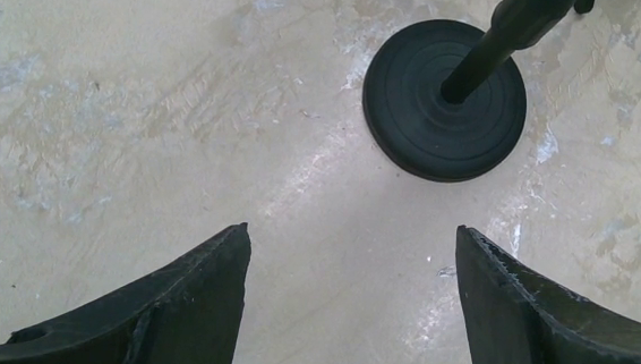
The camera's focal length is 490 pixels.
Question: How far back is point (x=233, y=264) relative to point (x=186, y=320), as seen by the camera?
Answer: roughly 0.034 meters

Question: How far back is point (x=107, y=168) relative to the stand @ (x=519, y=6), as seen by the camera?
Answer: roughly 0.113 meters

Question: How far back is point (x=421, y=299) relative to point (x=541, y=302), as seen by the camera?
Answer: roughly 0.214 meters

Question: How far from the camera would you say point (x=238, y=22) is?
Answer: roughly 0.320 meters

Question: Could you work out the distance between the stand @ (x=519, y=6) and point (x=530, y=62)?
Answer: roughly 0.158 meters

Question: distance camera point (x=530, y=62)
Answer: roughly 0.329 meters

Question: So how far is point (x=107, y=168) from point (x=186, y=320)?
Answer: roughly 0.224 meters

